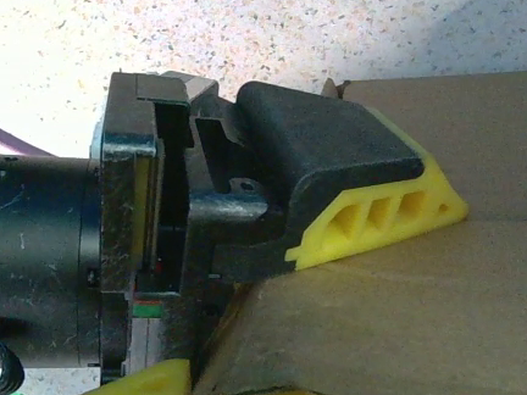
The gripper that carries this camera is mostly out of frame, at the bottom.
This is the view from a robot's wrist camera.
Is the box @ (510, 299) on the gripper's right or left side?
right
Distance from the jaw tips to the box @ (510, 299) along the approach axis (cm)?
0.6
